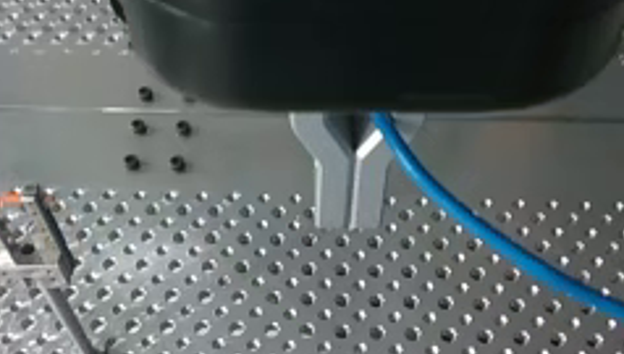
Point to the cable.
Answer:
[536,268]

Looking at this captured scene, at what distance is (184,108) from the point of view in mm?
548

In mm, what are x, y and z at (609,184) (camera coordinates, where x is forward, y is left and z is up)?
(510, -188, -5)

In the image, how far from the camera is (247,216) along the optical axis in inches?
19.82

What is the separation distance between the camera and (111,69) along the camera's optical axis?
0.570 m

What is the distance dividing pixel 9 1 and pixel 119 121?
0.157 metres

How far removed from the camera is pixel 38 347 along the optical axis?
0.448 m

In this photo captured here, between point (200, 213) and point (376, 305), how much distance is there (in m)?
0.123

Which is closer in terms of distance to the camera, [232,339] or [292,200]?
[232,339]

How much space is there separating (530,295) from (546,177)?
84 mm

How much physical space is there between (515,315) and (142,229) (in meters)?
0.228

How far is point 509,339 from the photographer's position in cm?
45.0

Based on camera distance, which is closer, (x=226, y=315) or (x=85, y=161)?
(x=226, y=315)

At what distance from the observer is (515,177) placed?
20.22 inches

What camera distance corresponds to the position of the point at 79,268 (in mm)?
481

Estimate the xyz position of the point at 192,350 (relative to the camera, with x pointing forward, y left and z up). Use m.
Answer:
(0.447, 0.067, -0.097)

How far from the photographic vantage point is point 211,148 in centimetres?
52.9
